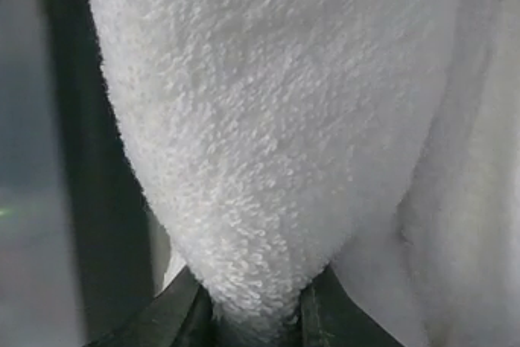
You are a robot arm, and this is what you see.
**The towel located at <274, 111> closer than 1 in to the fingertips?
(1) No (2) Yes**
(1) No

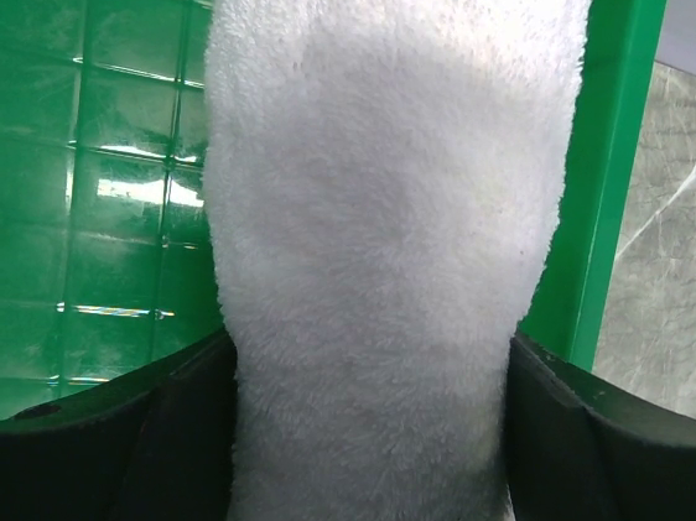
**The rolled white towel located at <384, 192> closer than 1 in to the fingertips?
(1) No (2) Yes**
(1) No

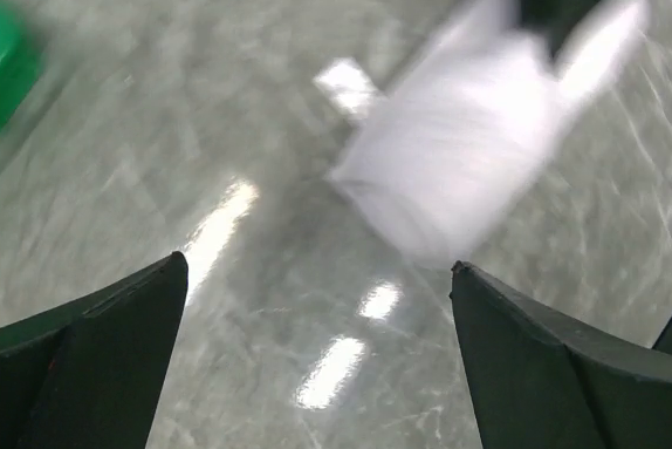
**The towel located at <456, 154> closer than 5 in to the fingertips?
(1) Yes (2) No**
(2) No

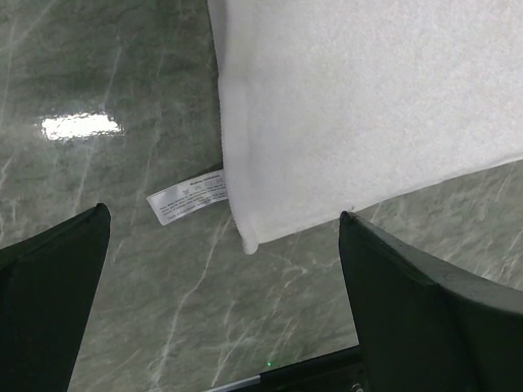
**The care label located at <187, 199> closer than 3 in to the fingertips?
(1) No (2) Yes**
(1) No

